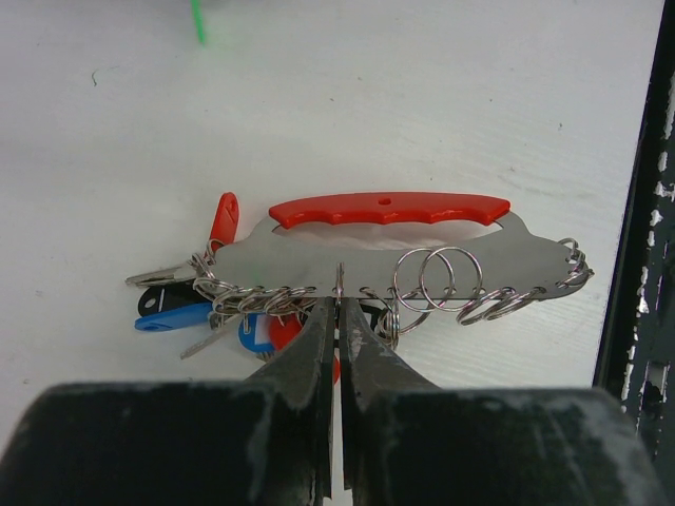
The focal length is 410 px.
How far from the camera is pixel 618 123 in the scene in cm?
23.2

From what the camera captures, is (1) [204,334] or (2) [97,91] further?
(2) [97,91]

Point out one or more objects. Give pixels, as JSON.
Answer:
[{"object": "keyring", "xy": [422, 248]}]

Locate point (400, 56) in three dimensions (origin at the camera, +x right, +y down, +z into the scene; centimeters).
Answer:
(3.2, -11.3, 23.7)

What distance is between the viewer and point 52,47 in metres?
0.235

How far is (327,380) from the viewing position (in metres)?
0.079

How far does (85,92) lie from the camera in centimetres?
23.0

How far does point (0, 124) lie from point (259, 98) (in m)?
0.144

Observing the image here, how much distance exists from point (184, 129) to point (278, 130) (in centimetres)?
5.2

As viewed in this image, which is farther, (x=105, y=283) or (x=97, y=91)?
(x=97, y=91)

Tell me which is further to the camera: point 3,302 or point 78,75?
point 78,75

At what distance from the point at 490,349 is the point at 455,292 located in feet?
0.255

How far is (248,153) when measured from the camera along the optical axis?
0.224 m

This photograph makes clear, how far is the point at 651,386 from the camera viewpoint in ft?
0.659

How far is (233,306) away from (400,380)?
0.344ft

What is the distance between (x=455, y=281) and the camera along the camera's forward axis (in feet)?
0.483

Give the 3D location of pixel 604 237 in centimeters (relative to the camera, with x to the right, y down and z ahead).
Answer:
(13.9, -0.8, 21.8)

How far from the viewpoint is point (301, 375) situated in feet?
0.262
